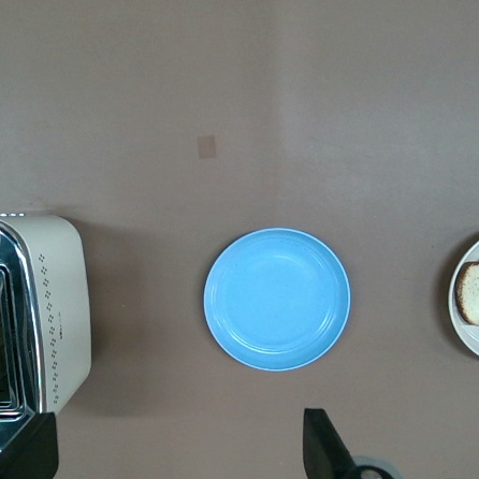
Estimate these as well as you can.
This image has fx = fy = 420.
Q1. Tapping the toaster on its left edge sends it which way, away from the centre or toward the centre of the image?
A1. Toward the centre

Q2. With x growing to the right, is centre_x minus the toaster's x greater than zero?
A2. Yes

